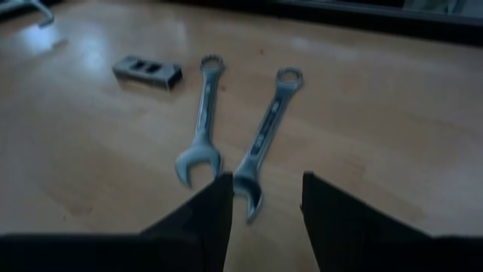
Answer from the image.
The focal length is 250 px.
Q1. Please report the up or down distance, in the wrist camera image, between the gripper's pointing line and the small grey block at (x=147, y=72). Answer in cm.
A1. Up: 3.3 cm.

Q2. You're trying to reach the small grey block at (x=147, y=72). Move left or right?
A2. Left.

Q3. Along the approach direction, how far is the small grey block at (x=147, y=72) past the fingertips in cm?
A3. 13.6 cm.

